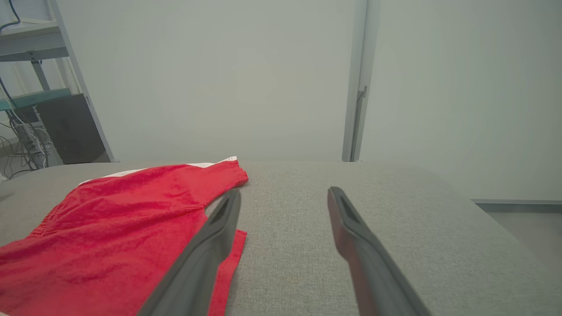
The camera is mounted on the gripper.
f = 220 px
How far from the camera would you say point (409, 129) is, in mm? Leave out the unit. 752
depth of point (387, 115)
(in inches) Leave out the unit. 29.1
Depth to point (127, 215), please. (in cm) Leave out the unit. 32.0
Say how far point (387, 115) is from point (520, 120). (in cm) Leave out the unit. 45.1
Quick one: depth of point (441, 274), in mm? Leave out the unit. 240
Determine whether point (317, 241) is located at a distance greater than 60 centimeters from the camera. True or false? False
